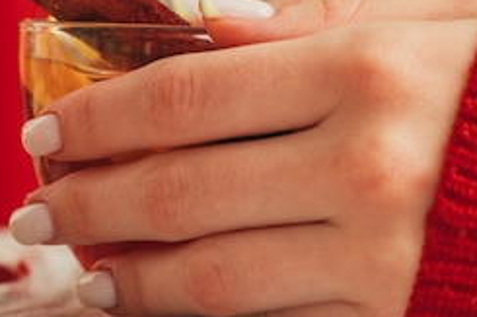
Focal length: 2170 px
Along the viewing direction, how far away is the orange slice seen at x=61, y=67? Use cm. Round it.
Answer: The depth is 55 centimetres.
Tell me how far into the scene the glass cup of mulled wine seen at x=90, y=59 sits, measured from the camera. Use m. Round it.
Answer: The camera is 0.54 metres from the glass cup of mulled wine seen at x=90, y=59.
